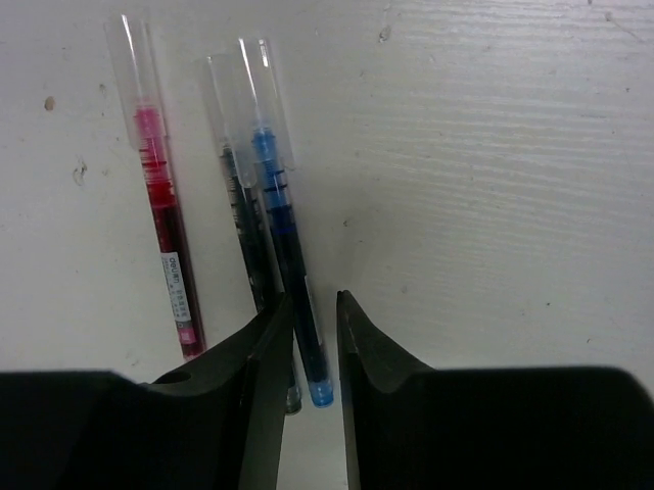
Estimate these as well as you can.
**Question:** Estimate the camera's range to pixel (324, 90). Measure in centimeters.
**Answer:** 13.6 cm, roughly.

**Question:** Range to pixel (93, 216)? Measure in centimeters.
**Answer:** Looks like 16.6 cm.

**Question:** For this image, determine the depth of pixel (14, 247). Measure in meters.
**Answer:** That's 0.178 m.

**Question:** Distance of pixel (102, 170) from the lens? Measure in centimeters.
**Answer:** It's roughly 15.9 cm from the lens.

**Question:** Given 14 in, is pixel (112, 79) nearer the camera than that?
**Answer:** yes

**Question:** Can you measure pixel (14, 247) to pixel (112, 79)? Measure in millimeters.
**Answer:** My estimate is 92 mm.

